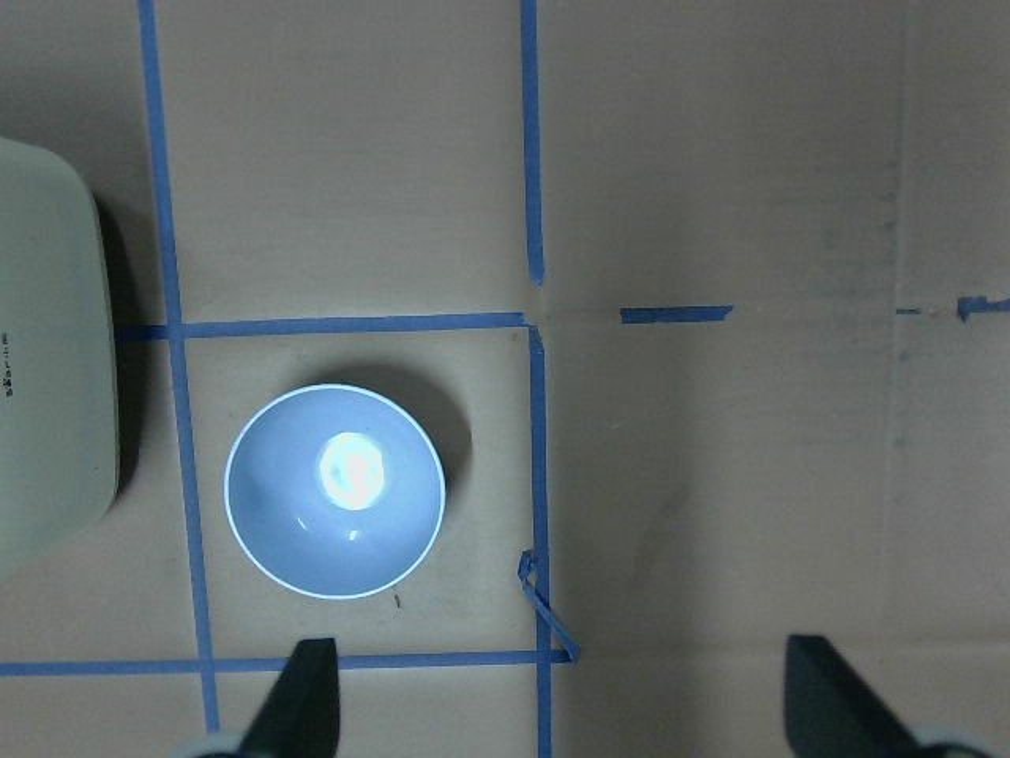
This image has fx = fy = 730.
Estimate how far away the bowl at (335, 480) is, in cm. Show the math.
True span ≈ 13.6 cm
Edges: (256, 414), (413, 570)
Span in the image = √((413 − 256)² + (570 − 414)²) = 221 px
Depth = focal length × true span ÷ span in the image = 730 × 13.6 ÷ 221 = 44.9 cm
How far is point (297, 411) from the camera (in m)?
0.463
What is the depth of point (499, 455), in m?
0.498
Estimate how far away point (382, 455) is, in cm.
49.0
